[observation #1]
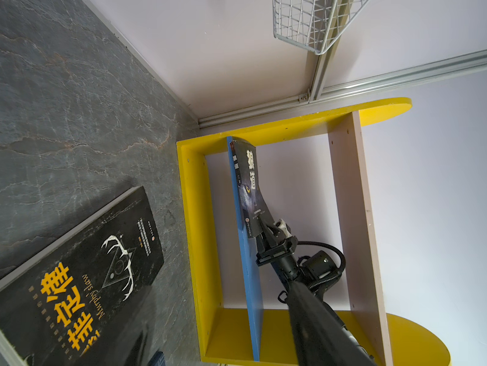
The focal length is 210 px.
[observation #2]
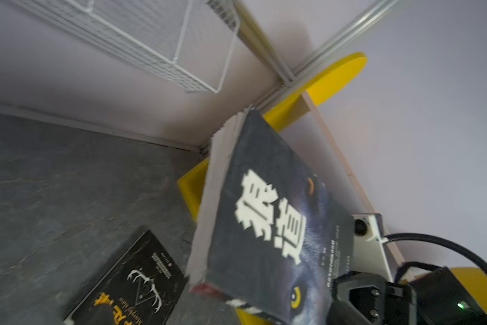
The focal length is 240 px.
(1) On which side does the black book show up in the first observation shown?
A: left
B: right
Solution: A
